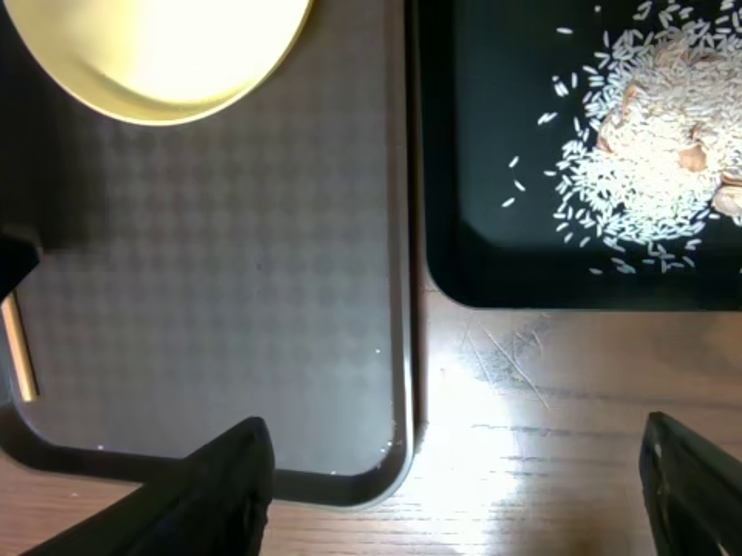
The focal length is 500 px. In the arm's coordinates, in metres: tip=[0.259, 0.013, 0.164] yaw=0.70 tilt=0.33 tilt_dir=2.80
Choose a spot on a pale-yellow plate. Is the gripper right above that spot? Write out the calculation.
Pale-yellow plate: pixel (158, 61)
Spot straight below the gripper: (500, 305)
Error right in the picture ≈ -0.193 m
Error up in the picture ≈ 0.126 m
Picture right, in the arm's axes = (cos(yaw), sin(yaw)) = (cos(0.70), sin(0.70)) = (0.765, 0.644)
Picture up, in the arm's axes = (-sin(yaw), cos(yaw)) = (-0.644, 0.765)
Move = error right × picture right + error up × picture up = -0.193 × (0.765, 0.644) + 0.126 × (-0.644, 0.765) = (-0.229, -0.028) m
Goal = tip + move = (0.259, 0.013) + (-0.229, -0.028) = (0.030, -0.015) m
Length of the move = √((-0.229)² + (-0.028)²) = 0.231 m
Lined up (within 0.02 m)? 0.231 ≥ 0.02, so no
